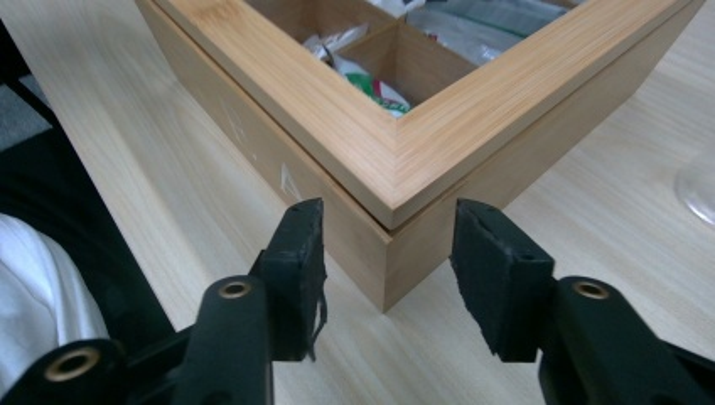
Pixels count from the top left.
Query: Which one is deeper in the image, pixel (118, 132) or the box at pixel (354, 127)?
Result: Looking at the box at pixel (354, 127) and pixel (118, 132), the one further back is pixel (118, 132).
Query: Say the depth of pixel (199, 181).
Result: The distance from the camera to pixel (199, 181) is 21.9 centimeters.
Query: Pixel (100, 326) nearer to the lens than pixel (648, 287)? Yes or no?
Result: No
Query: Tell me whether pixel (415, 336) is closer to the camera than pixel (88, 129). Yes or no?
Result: Yes
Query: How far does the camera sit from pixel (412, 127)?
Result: Looking through the camera, pixel (412, 127) is about 11.1 centimeters away.
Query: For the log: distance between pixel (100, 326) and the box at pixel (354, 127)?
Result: In the real scene, pixel (100, 326) and the box at pixel (354, 127) are separated by 20.9 centimeters, point to point.
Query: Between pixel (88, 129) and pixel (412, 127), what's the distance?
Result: The actual distance between pixel (88, 129) and pixel (412, 127) is close to 24.3 centimeters.
